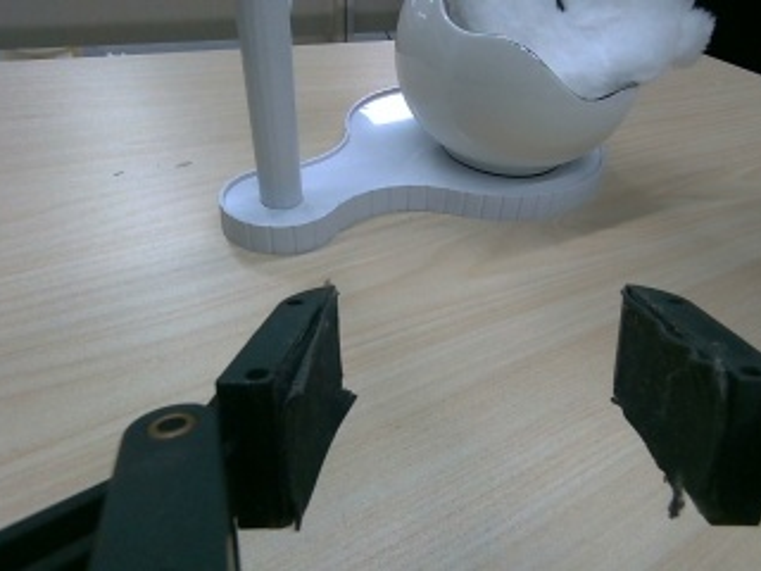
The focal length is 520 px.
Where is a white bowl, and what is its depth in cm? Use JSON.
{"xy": [493, 103], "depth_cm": 24.4}
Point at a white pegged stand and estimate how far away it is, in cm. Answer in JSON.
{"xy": [388, 172], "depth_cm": 28.3}
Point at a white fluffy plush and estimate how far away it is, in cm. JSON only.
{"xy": [609, 41], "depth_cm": 25.7}
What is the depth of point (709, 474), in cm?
7.3
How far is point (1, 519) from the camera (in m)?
0.133
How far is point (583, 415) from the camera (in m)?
0.187
